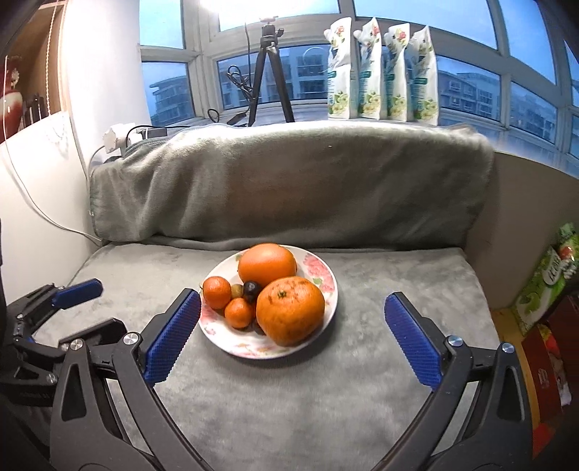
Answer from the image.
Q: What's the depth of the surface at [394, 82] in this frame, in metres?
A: around 0.346 metres
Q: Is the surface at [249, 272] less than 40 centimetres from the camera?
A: yes
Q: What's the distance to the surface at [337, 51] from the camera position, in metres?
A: around 0.344 metres
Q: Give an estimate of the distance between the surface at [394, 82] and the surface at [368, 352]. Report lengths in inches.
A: around 18.5 inches
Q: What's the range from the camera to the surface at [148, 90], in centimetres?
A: around 63.5 centimetres
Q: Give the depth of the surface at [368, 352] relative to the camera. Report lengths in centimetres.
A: around 20.9 centimetres
